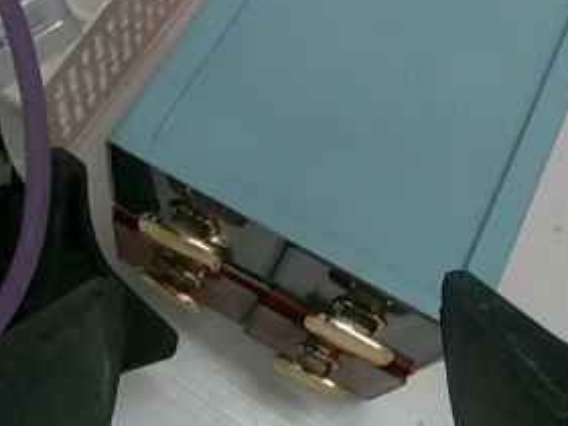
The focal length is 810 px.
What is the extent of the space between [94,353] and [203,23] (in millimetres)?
229

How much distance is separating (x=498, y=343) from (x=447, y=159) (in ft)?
0.767

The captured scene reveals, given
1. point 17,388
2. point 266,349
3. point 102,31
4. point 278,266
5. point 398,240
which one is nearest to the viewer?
point 17,388

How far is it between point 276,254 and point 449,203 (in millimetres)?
73

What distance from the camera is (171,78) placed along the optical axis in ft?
1.062

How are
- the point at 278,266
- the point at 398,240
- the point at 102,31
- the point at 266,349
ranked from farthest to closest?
the point at 266,349 → the point at 102,31 → the point at 278,266 → the point at 398,240

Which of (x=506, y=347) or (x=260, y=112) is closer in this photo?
(x=506, y=347)

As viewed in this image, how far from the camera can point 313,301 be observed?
13.83 inches

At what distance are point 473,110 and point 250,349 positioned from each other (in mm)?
183

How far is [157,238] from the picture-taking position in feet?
1.119

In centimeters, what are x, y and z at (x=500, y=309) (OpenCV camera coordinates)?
(3.2, 1.4, 11.9)

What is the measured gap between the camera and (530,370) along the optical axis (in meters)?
0.094

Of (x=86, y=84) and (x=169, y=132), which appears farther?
(x=86, y=84)

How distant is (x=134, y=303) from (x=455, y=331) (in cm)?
22.7

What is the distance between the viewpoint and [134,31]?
44.9cm

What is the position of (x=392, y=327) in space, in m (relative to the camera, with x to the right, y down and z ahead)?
(0.045, 0.047, 0.331)

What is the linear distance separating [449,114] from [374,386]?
0.464 ft

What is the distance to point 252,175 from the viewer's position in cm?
31.5

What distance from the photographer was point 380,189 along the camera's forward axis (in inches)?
12.67

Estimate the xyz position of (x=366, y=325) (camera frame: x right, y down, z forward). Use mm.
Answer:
(34, 46, 327)

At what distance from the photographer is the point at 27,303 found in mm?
285

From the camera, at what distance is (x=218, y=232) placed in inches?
13.14

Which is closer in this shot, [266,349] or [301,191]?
[301,191]
